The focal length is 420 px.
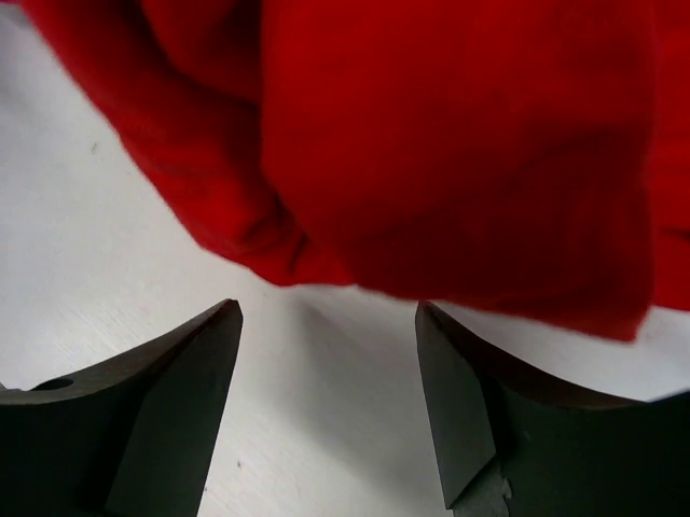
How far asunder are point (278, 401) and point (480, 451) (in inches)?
5.62

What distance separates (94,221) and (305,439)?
16.5 centimetres

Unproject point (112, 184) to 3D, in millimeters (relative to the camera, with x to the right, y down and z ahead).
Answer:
(-124, -43, 223)

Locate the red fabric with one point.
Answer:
(453,152)

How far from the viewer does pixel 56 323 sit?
0.263 m

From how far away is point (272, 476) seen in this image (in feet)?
0.722

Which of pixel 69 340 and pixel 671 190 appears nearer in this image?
pixel 671 190

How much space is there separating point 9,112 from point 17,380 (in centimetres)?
17.9

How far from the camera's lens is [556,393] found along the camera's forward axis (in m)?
0.071

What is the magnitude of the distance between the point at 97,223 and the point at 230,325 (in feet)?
0.473

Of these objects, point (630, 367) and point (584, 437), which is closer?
point (584, 437)

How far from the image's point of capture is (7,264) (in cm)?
27.0

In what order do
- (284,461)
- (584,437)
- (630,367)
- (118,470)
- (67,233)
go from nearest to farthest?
(584,437) → (118,470) → (630,367) → (284,461) → (67,233)

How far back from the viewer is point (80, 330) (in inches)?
10.05

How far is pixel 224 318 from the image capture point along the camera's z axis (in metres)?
0.130

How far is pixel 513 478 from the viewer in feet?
0.221

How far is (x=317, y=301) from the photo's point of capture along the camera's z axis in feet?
0.621

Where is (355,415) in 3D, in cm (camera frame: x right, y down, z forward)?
(0.5, 6.9, 19.4)
